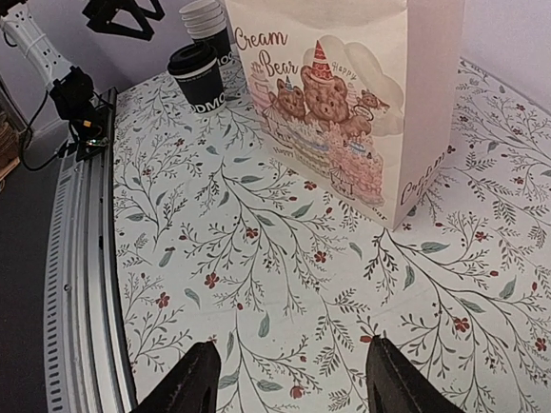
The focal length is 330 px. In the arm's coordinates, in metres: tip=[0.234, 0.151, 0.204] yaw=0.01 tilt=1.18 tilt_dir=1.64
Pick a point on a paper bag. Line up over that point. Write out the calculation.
Paper bag: pixel (348, 47)
Spot straight below the gripper: (327, 401)
Offset right in the picture ~ 0.050 m
Offset up in the picture ~ 0.209 m
Picture right, in the arm's axes = (cos(yaw), sin(yaw)) = (cos(0.01), sin(0.01)) = (1.000, 0.010)
Picture up, in the arm's axes = (-sin(yaw), cos(yaw)) = (-0.010, 1.000)
Move = offset right * picture right + offset up * picture up = 0.050 * (1.000, 0.010) + 0.209 * (-0.010, 1.000) = (0.048, 0.209) m
Goal = tip + move = (0.234, 0.151) + (0.048, 0.209) = (0.282, 0.360) m
Length of the move = sqrt(0.048**2 + 0.209**2) = 0.214 m
Lined up to begin with (within 0.02 m)? 0.214 >= 0.02, so no
